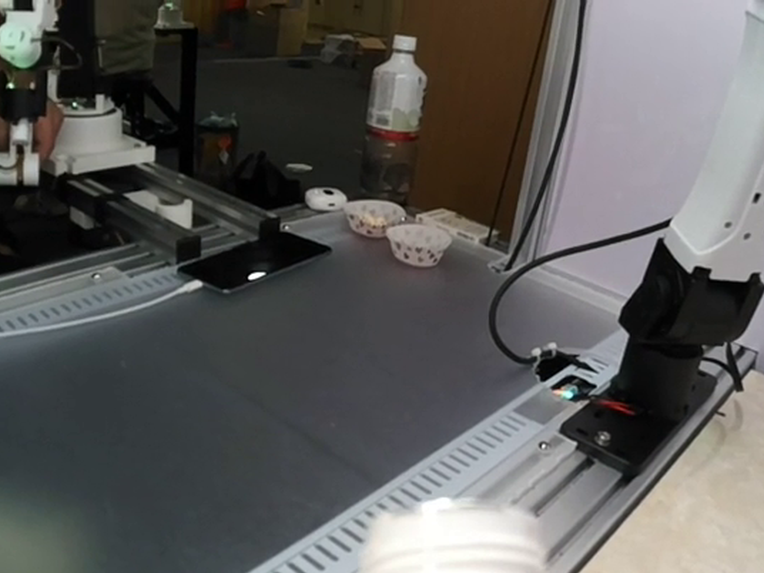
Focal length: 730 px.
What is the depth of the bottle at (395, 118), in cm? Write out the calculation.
True size ≈ 7.1 cm
Endpoints: (368, 114), (420, 122)
Size in pixels = sqrt((420 - 368)^2 + (122 - 114)^2) = 53 px
Depth = focal length * true size / size in pixels = 730 * 7.1 / 53 = 97.8 cm
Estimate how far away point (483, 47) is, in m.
1.342
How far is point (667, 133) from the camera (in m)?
0.735
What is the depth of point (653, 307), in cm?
52.0
